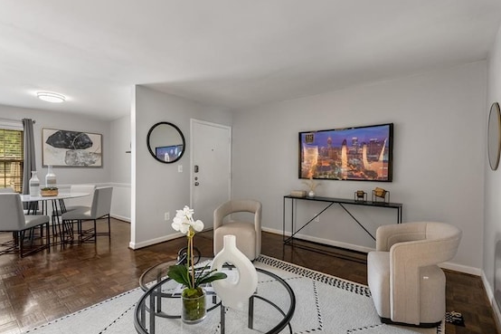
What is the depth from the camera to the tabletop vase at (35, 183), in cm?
385.2
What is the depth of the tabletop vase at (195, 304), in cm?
140.6
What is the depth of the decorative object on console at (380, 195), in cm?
326.3
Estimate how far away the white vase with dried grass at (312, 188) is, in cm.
385.9
